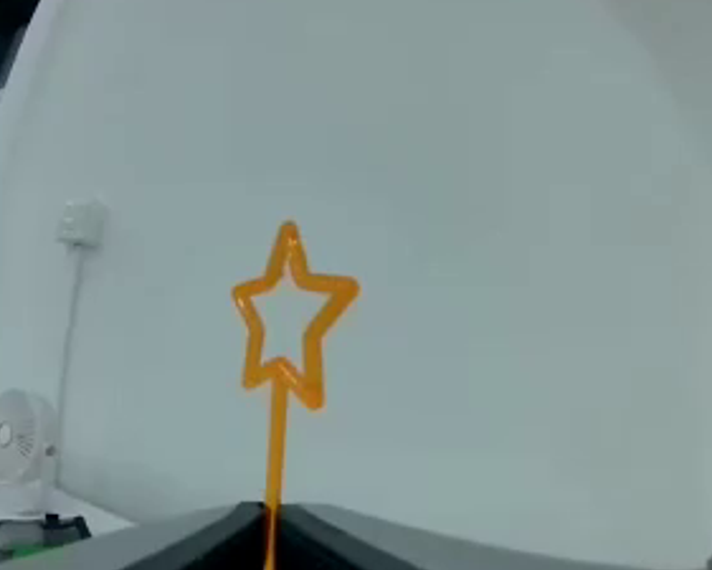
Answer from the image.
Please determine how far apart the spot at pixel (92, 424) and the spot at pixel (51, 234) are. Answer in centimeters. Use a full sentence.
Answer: In the real scene, the spot at pixel (92, 424) and the spot at pixel (51, 234) are separated by 40.1 cm, point to point.
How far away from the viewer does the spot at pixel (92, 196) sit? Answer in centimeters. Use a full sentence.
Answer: The depth at the spot at pixel (92, 196) is 64.0 cm.
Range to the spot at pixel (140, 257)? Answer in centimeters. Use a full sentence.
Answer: The spot at pixel (140, 257) sits 61.9 cm from the camera.
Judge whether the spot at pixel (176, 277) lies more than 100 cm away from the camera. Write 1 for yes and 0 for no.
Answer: 0
